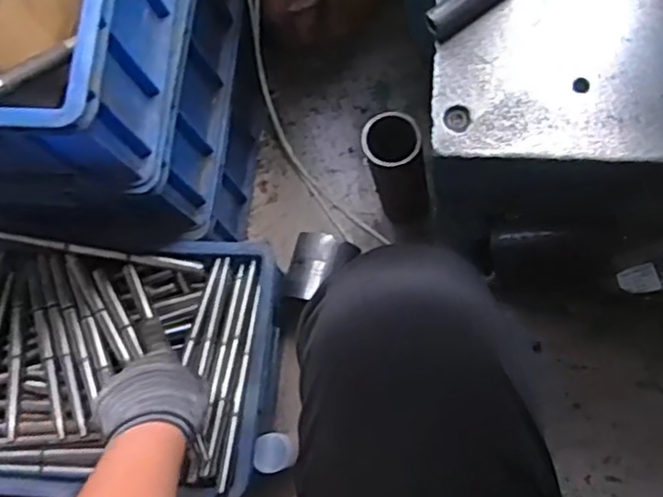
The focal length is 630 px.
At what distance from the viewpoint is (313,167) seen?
990mm

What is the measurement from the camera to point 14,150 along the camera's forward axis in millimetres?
633

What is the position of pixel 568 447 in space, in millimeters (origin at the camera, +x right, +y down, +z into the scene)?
(326, 276, 813)

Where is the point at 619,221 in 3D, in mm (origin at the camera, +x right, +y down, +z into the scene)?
(384, -37, 781)

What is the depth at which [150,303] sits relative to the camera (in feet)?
2.667

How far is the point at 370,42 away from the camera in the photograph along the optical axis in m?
1.034

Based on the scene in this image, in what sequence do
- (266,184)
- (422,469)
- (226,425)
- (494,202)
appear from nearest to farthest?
(422,469)
(226,425)
(494,202)
(266,184)

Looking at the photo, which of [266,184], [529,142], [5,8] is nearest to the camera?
[529,142]

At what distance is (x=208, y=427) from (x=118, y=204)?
269 millimetres

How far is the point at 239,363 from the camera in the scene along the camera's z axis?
0.776 m

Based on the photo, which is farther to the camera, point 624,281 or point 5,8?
point 624,281

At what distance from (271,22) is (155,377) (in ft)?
1.706

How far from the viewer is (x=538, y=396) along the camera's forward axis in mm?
838

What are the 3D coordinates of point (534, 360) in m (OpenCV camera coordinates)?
(0.287, 0.160, 0.848)

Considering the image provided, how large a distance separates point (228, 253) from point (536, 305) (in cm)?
41.7

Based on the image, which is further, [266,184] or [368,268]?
[266,184]

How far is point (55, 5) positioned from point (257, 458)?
1.627ft

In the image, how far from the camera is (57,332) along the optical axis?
2.693 feet

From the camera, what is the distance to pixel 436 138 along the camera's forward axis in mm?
476

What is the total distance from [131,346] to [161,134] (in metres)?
0.247

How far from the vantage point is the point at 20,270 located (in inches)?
35.01

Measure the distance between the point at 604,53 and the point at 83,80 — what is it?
1.392 ft

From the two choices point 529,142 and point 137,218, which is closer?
point 529,142
